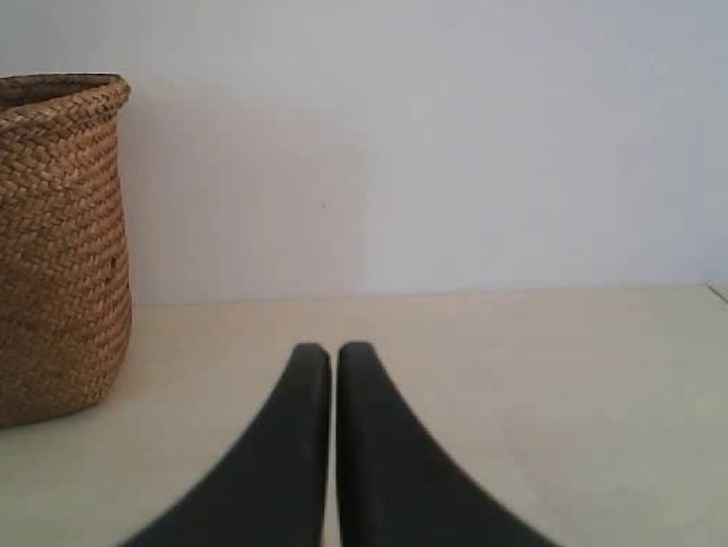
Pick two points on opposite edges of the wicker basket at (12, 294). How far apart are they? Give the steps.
Real size ~ 29.5 cm
Edges: (10, 78), (10, 424)
Size in pixels = 424 - 78 = 346 px
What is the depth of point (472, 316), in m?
0.646
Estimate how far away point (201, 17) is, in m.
0.596
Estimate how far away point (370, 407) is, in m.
0.092
